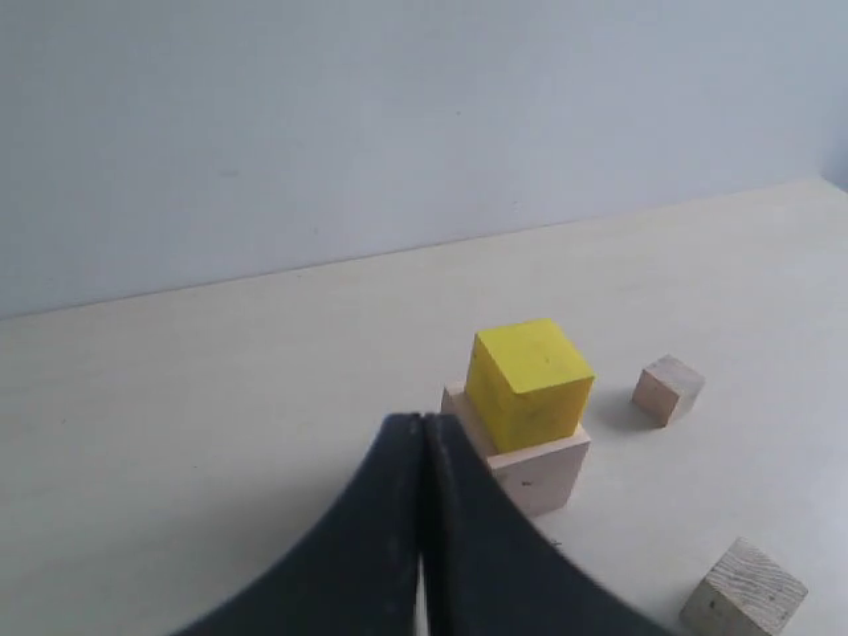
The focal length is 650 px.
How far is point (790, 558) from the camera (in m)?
0.49
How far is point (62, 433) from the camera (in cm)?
52.3
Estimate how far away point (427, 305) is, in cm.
68.5
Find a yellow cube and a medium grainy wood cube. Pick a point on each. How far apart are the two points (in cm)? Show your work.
Yellow cube: at (528, 384), depth: about 41.3 cm
Medium grainy wood cube: at (667, 391), depth: about 56.8 cm
Gap in the image plane: about 14.8 cm
Depth gap = 56.8 - 41.3 = 15.5 cm
Straight-line distance = sqrt(gap in the image plane^2 + depth gap^2) = sqrt(14.8^2 + 15.5^2) = 21.4 cm
